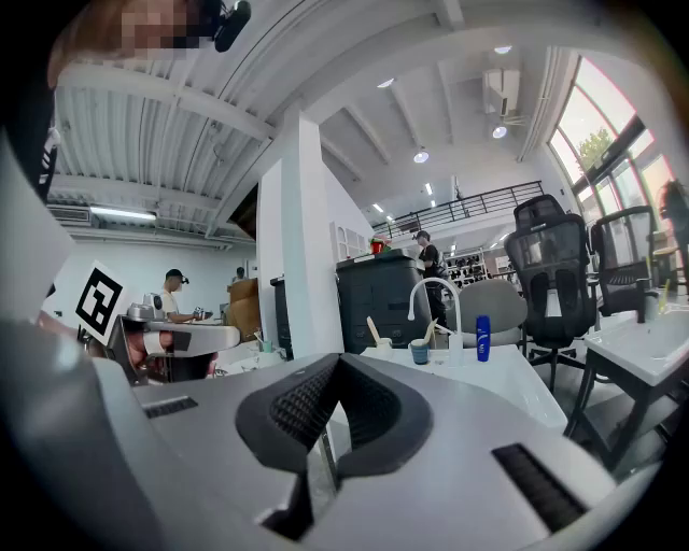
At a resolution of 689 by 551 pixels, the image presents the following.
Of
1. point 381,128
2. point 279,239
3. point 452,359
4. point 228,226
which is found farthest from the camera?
point 381,128

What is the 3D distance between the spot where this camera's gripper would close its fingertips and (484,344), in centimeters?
67.8

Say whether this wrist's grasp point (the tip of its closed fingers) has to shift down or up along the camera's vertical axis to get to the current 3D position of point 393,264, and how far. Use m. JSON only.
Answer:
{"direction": "up", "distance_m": 0.096}

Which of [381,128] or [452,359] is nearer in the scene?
[452,359]

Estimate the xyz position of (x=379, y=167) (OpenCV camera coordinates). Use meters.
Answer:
(1.392, -4.131, 5.717)

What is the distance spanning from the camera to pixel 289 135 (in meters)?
1.055

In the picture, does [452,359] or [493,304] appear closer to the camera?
[452,359]

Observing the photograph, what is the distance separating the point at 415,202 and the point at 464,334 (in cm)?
622.1

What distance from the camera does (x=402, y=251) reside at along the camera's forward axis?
2.866ft

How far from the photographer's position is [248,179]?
176.7 centimetres

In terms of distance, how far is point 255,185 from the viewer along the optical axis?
1988 mm

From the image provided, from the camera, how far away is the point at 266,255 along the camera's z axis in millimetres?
1688

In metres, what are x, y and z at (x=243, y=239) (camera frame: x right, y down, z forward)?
(-2.399, -0.769, 3.488)

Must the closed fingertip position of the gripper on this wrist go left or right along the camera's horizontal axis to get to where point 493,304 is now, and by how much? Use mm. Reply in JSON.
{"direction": "right", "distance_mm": 703}

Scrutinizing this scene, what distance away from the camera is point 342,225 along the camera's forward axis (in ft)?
8.390

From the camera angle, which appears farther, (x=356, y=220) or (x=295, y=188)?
(x=356, y=220)

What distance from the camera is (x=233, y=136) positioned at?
1275 millimetres

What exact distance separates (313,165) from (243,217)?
2.351 metres

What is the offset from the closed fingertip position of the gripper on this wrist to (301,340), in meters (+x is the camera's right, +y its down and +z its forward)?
(-0.232, 0.338, 0.756)

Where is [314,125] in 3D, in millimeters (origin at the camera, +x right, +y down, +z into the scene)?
(-265, -1321, 1161)

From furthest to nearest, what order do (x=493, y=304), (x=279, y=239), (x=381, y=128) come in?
(x=381, y=128)
(x=279, y=239)
(x=493, y=304)

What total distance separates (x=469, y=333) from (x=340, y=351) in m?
0.744

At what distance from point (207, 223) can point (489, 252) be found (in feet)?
27.553

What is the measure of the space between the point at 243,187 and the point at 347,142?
14.281 feet

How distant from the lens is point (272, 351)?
0.955 metres

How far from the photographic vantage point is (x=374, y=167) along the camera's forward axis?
5.702 meters

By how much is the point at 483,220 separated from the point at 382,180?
3.923 m
